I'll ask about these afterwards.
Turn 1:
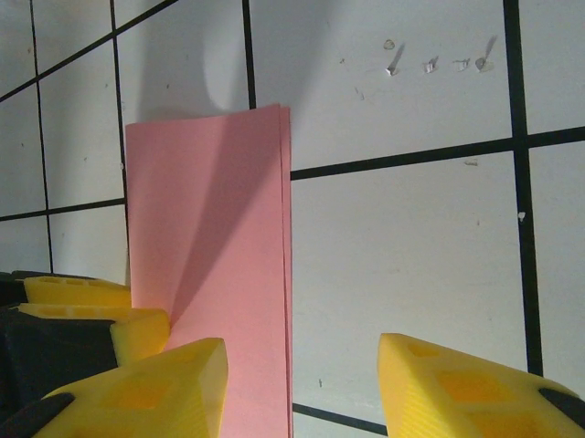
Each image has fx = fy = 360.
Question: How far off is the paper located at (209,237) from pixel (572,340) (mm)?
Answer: The distance separating pixel (572,340) and the paper located at (209,237) is roughly 144 mm.

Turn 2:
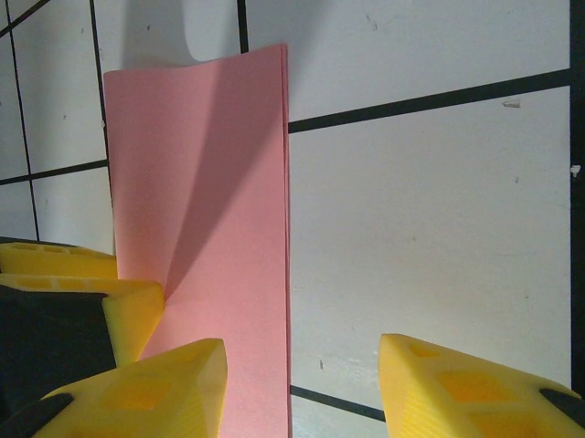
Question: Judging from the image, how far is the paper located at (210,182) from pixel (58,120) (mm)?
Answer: A straight line from the paper located at (210,182) to pixel (58,120) would be 135 mm long.

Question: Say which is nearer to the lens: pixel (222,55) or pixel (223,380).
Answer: Comparing pixel (222,55) with pixel (223,380), the nearer to the camera is pixel (223,380).

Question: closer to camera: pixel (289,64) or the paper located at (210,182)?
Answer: Between pixel (289,64) and the paper located at (210,182), the lens is nearest to pixel (289,64).

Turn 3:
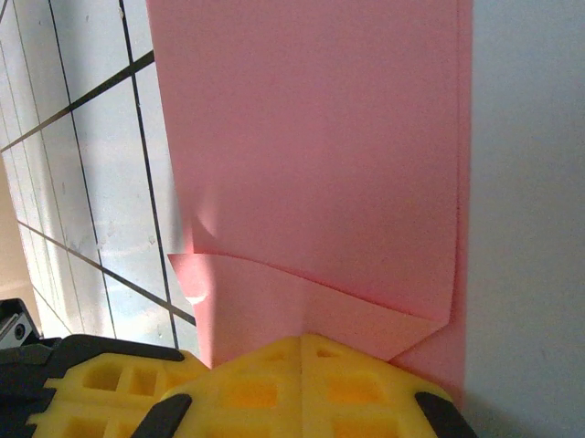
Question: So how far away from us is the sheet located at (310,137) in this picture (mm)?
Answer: From where the picture was taken, the sheet located at (310,137) is about 80 mm away.

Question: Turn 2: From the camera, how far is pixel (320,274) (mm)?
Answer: Measured from the camera, pixel (320,274) is 129 mm away.

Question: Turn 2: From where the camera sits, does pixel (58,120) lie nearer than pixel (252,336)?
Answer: no

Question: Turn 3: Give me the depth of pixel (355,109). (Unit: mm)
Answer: Along the camera's viewing axis, pixel (355,109) is 70 mm out.

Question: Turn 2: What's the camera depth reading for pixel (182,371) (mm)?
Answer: The z-distance from the camera to pixel (182,371) is 72 mm.

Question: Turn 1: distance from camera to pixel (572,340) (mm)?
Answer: The depth of pixel (572,340) is 103 mm.

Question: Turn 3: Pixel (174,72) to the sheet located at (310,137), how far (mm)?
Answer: The straight-line distance between pixel (174,72) and the sheet located at (310,137) is 64 mm.

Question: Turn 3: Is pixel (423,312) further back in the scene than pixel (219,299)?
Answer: no

